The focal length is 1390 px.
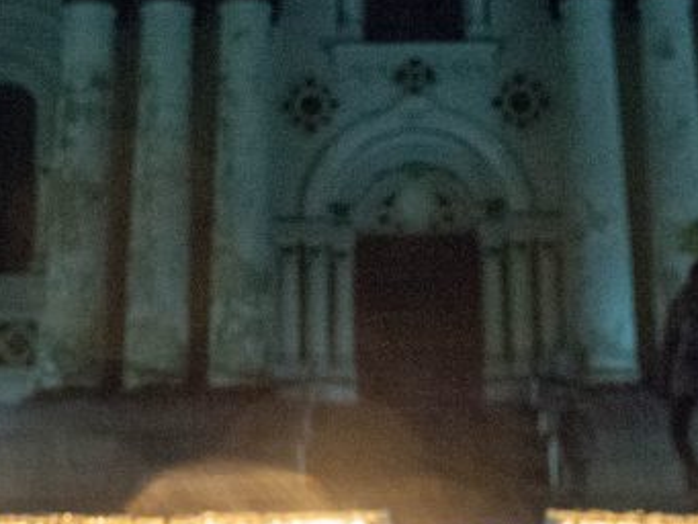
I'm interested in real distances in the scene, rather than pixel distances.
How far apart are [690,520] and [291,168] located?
12.2 m

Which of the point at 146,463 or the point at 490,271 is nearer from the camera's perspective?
the point at 146,463

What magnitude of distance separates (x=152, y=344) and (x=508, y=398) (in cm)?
410

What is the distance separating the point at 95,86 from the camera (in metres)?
15.6

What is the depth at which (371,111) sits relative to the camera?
16.5 metres

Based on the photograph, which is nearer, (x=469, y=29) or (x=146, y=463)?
(x=146, y=463)

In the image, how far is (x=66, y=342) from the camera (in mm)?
14927

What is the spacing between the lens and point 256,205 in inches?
596

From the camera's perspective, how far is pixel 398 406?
1540cm

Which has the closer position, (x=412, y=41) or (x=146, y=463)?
(x=146, y=463)

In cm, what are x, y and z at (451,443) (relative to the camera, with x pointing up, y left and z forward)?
(-182, -104, 1440)

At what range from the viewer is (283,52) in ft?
54.6

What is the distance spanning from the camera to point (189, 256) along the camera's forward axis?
15187 millimetres

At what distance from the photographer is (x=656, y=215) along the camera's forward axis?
15.0 metres

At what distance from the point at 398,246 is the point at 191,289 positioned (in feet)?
9.37

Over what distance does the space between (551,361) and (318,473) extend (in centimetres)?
314

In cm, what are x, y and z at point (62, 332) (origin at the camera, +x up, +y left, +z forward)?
(-74, 304, 1494)

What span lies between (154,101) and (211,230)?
1572 mm

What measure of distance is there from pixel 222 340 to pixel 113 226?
1.84 metres

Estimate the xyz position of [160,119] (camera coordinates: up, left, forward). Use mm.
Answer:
(1568, 2072, 15258)

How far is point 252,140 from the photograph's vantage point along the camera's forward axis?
1523 cm
